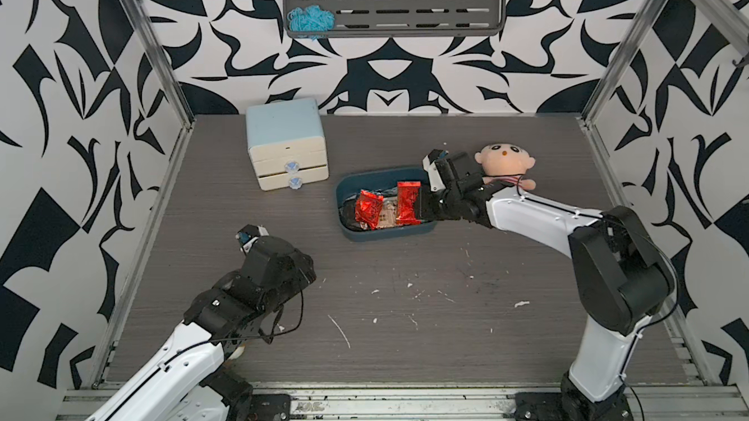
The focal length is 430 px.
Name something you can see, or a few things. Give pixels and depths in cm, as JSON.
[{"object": "blue crumpled item on shelf", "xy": [313, 19], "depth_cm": 92.0}, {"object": "small blue cream drawer cabinet", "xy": [285, 142], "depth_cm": 96.7}]
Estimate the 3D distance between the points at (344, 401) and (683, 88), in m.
0.941
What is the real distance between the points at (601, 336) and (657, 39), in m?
0.763
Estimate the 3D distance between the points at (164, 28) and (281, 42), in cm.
28.1
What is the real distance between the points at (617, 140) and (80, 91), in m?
1.270
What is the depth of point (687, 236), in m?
0.905
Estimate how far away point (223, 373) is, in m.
0.683
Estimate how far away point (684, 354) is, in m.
0.842
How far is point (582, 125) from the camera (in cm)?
123.6
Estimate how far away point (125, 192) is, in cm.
98.8
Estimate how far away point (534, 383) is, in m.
0.795
